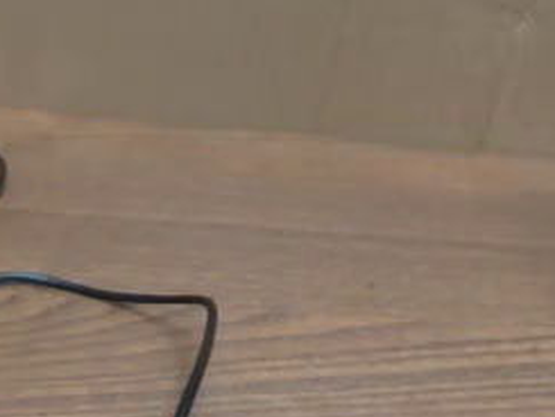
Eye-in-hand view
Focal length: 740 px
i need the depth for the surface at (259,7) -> Measured from the camera, the surface at (259,7) is 58.5 cm away.
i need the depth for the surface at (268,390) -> Measured from the camera, the surface at (268,390) is 35.5 cm away.
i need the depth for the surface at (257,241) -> Measured from the camera, the surface at (257,241) is 47.4 cm away.
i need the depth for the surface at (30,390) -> Measured from the camera, the surface at (30,390) is 32.6 cm away.
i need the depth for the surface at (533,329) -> Measured from the camera, the surface at (533,329) is 43.8 cm away.
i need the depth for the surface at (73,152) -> Measured from the camera, the surface at (73,152) is 54.0 cm away.
